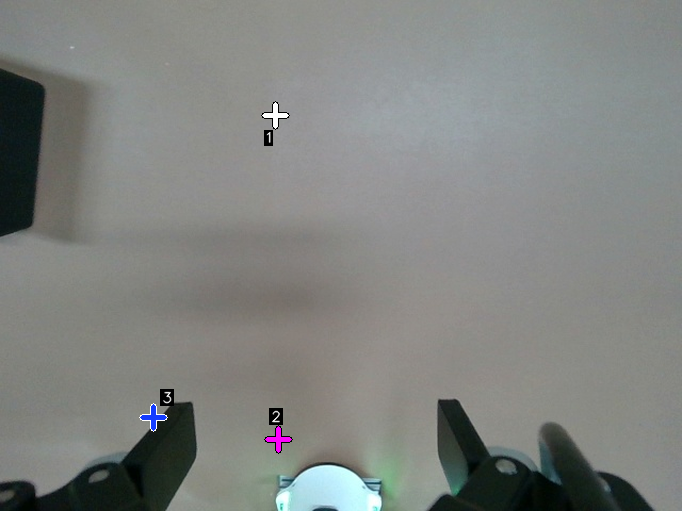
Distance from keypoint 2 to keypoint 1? 55.0cm
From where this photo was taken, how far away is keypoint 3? 73.1cm
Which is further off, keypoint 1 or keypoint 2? keypoint 2
